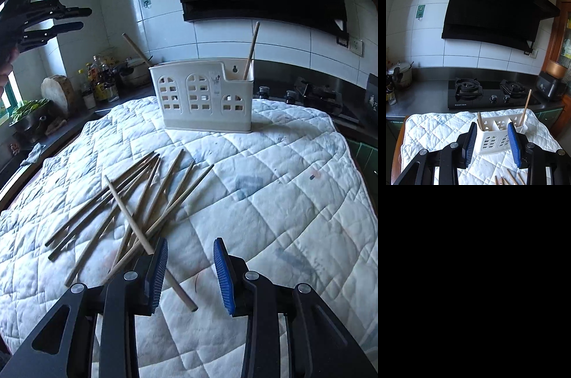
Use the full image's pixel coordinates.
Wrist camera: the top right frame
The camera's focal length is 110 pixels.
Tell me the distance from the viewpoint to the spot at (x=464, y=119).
0.506 m
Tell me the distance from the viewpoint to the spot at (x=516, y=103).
0.758 m
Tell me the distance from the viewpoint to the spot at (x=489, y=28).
0.779 m
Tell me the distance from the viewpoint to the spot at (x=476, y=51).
0.942 m
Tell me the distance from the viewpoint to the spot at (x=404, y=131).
0.382 m
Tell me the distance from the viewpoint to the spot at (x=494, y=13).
0.695 m
